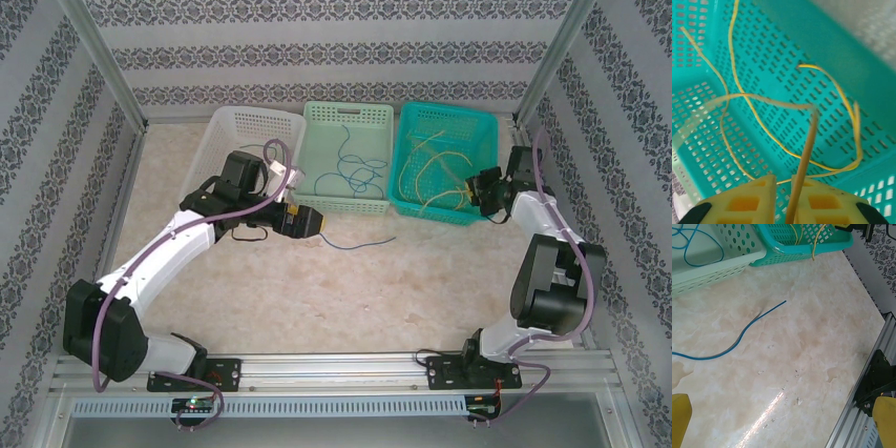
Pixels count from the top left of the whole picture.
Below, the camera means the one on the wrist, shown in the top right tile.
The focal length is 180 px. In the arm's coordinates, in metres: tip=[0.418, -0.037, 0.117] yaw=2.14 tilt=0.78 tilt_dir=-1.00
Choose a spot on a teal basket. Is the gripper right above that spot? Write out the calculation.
Teal basket: at (895, 140)
Where the gripper would land: (864, 118)
Gap right in the image ≈ 0.027 m
Gap up in the image ≈ -0.012 m
Image right, in the arm's axes = (cos(yaw), sin(yaw)) = (cos(2.14), sin(2.14)) = (-0.539, 0.842)
Image up, in the arm's axes = (-sin(yaw), cos(yaw)) = (-0.842, -0.539)
Move = gap right × image right + gap up × image up = 0.027 × (-0.539, 0.842) + (-0.012) × (-0.842, -0.539) = (-0.004, 0.029) m
Goal = tip + move = (0.418, -0.037) + (-0.004, 0.029) = (0.414, -0.008) m
Distance to move = √((-0.004)² + 0.029²) = 0.029 m
Lined up (within 0.02 m)? 0.029 ≥ 0.02, so no
